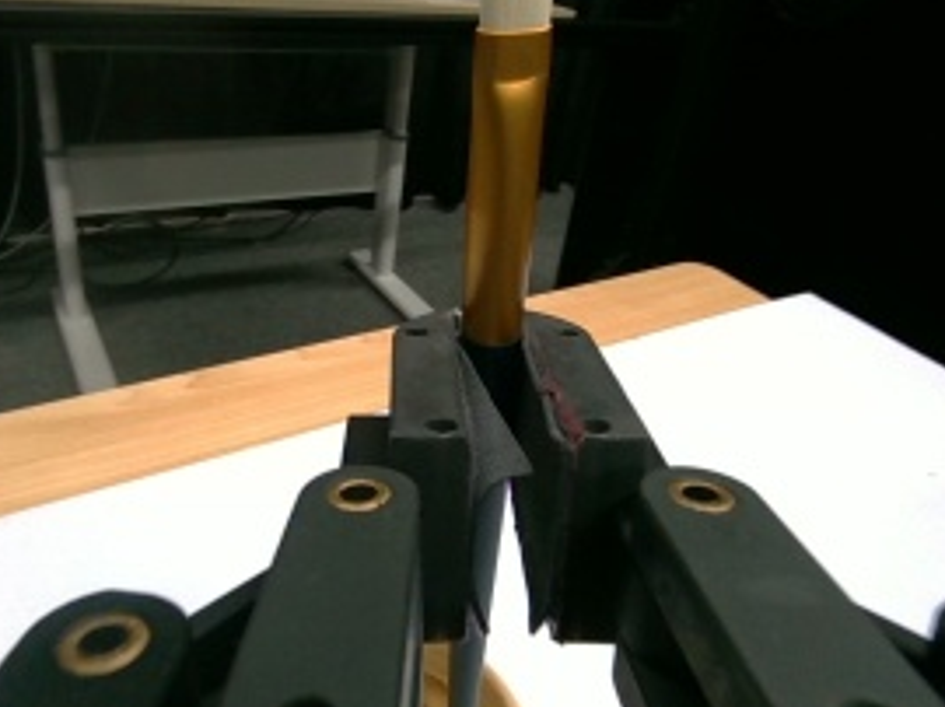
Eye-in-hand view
Longest side of the gold ferrule — how long?
(A) 18.0 cm
(B) 8.6 cm
(C) 2.0 cm
(D) 4.1 cm
=> (D)
How far is the gold ferrule from where the picture was taken?
(A) 19.3 cm
(B) 28.5 cm
(C) 8.8 cm
(D) 13.1 cm
=> (C)
